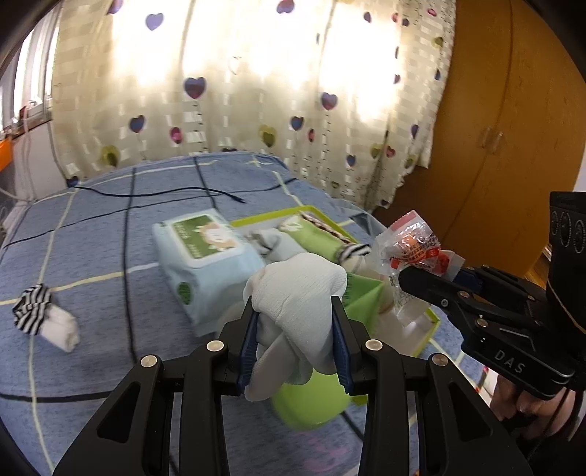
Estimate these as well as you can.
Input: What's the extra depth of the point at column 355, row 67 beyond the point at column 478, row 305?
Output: 46.4 cm
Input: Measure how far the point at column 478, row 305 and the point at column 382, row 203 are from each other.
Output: 96.0 cm
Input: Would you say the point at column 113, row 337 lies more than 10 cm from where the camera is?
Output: Yes
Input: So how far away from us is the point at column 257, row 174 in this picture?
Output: 49.8 cm
